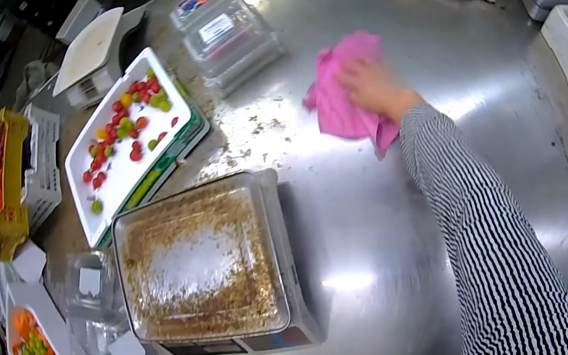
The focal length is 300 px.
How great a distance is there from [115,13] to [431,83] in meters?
0.864

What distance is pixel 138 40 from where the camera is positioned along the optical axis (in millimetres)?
838

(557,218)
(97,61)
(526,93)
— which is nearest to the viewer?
(557,218)

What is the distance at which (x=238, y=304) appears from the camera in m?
0.427

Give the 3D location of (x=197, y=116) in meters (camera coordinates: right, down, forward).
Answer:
(-0.172, -0.119, 0.573)

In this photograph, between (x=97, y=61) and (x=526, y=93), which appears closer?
(x=526, y=93)

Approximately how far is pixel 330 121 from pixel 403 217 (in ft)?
0.686

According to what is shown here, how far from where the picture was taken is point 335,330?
0.469 metres

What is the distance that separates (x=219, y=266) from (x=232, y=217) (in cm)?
7.8

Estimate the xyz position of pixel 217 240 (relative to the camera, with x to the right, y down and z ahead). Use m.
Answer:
(-0.105, 0.095, 0.456)

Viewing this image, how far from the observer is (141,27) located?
855mm

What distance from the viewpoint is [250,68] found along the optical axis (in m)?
0.625

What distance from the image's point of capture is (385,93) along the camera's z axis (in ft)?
1.451

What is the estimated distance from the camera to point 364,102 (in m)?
0.486

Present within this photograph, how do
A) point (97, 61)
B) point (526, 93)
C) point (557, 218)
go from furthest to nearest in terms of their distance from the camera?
point (97, 61)
point (526, 93)
point (557, 218)

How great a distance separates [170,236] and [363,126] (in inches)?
15.20

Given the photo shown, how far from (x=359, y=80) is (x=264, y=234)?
11.71 inches

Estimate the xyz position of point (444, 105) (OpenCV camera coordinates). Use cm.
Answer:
(28.3, -13.6, 48.2)

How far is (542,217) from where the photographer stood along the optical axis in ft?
1.306

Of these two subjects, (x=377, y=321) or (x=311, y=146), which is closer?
(x=377, y=321)

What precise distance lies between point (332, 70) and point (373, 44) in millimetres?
106

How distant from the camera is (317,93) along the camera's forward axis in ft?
1.744
